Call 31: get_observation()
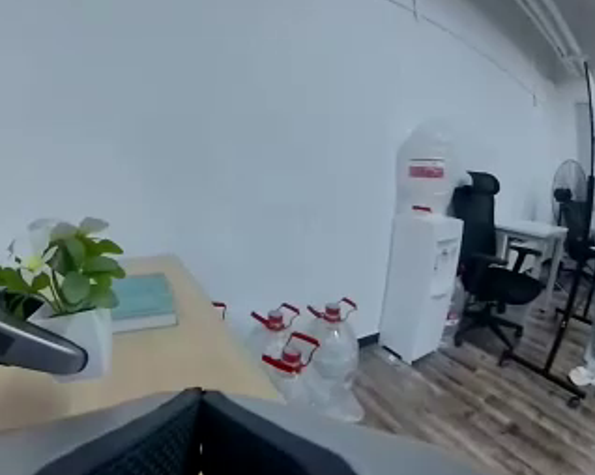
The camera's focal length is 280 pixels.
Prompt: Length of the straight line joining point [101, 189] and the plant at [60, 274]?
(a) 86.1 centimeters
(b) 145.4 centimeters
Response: a

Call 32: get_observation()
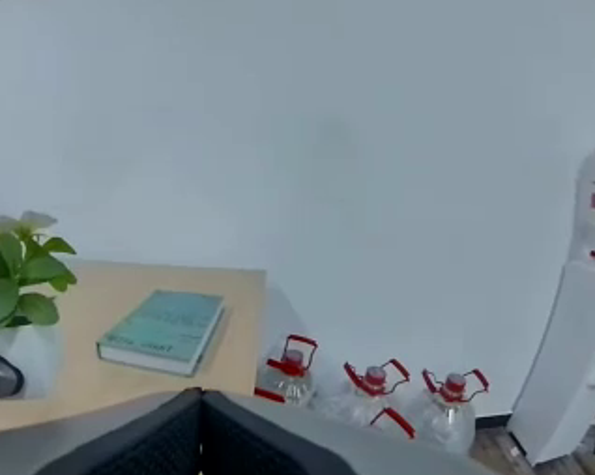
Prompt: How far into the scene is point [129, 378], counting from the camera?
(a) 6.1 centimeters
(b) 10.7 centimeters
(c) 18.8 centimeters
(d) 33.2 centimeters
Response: d

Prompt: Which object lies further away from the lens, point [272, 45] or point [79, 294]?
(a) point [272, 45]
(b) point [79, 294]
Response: a

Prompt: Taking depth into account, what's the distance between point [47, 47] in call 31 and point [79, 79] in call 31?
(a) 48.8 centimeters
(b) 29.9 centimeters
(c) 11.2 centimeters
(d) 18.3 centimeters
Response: d

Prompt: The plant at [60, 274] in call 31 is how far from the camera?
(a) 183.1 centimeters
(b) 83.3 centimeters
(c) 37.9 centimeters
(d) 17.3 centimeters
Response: d

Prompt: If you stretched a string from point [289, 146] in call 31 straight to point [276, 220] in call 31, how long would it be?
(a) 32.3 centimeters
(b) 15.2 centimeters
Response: a

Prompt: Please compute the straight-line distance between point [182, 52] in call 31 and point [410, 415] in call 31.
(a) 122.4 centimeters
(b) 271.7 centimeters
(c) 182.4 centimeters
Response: c

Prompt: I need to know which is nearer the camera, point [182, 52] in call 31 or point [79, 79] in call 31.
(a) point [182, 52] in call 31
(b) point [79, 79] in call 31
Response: b

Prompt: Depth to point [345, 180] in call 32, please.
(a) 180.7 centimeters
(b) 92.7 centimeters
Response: b

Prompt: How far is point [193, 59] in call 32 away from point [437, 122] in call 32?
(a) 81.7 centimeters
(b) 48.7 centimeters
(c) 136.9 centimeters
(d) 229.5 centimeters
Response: a

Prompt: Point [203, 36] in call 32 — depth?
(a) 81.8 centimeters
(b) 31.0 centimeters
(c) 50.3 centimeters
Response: a

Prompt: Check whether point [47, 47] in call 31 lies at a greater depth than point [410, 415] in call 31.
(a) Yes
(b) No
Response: b

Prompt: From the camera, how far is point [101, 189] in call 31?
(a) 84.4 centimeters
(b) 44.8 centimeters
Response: a

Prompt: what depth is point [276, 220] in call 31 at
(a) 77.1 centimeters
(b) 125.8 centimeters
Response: b

